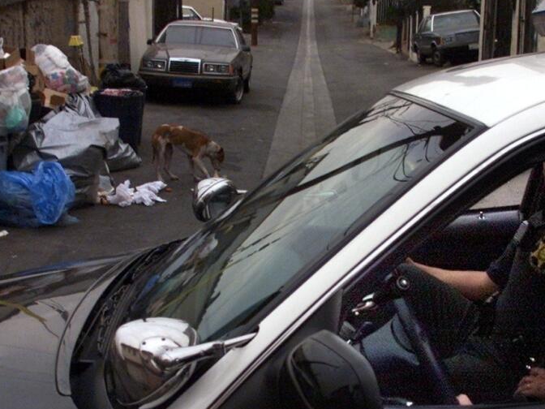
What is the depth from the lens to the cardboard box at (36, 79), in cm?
1061.7
